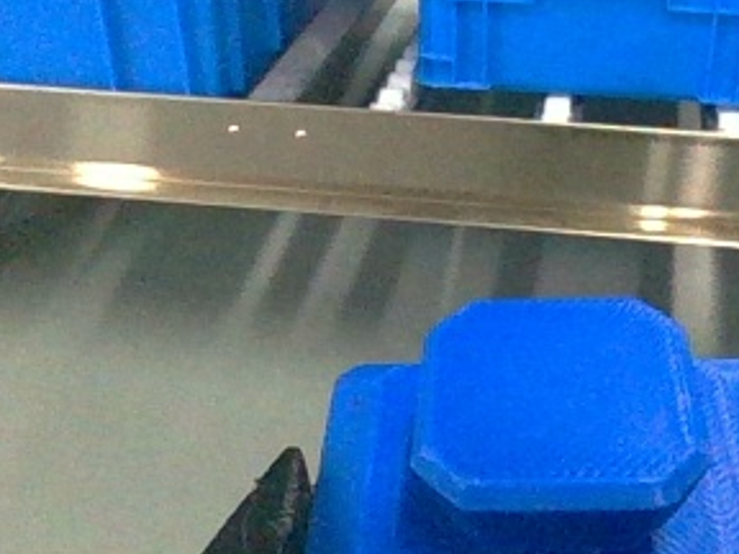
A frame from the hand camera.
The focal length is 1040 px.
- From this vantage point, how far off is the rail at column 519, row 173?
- From the lens, the rail at column 519, row 173 is about 32 inches away.
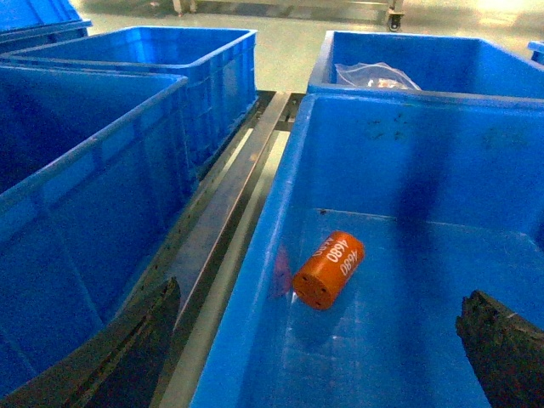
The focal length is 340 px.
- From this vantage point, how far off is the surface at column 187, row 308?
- From the lens, the surface at column 187, row 308 is about 12 inches away.
